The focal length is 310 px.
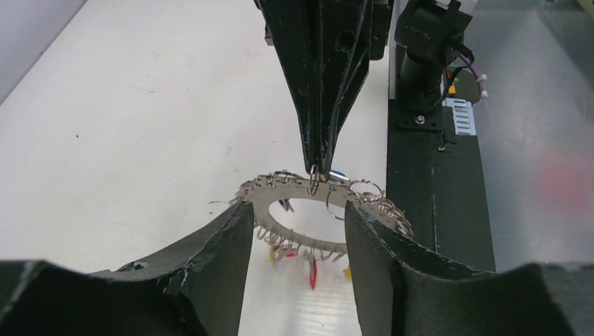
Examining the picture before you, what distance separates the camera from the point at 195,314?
71mm

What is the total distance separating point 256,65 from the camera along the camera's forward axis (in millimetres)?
564

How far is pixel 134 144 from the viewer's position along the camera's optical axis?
19.66 inches

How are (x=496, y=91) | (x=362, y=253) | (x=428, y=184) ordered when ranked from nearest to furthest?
(x=362, y=253) → (x=428, y=184) → (x=496, y=91)

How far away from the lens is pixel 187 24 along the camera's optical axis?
0.64m

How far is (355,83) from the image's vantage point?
0.627ft

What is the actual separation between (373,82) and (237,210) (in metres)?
0.45

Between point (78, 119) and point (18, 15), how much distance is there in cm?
26.0

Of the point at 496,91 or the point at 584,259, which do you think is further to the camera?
the point at 496,91

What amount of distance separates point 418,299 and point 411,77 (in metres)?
0.46

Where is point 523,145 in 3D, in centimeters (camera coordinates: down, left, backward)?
(-3.2, -32.5, -43.4)

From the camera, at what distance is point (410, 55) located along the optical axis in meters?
0.44

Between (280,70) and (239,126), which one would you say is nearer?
(239,126)

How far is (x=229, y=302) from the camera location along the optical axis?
10.4 centimetres

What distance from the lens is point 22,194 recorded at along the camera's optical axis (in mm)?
472

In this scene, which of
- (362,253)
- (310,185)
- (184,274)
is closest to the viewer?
(184,274)

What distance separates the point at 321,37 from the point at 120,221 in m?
0.41

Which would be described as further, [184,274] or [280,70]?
[280,70]

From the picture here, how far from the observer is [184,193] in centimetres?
44.7

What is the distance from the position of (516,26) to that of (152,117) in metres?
0.67

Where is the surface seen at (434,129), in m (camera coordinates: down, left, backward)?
(-0.056, -0.202, -0.452)

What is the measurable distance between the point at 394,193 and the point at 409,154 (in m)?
0.07

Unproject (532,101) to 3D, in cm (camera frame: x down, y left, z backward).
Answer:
(-10.4, -36.6, -47.1)
